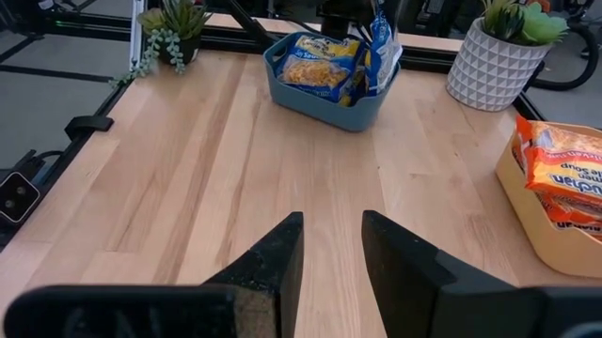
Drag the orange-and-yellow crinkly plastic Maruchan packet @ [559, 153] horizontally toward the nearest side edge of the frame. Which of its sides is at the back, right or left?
Left
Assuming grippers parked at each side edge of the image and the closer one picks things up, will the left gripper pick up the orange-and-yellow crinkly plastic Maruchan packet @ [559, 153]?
No
